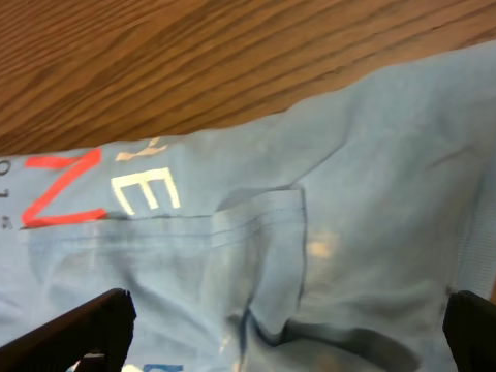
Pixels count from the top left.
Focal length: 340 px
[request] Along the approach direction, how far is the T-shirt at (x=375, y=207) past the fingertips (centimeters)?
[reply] roughly 5.7 centimeters
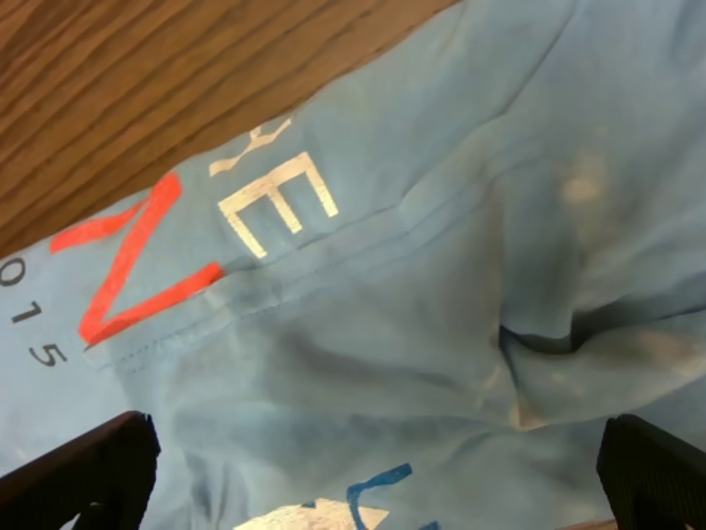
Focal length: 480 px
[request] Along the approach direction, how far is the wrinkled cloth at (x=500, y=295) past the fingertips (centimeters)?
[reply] roughly 5.8 centimeters
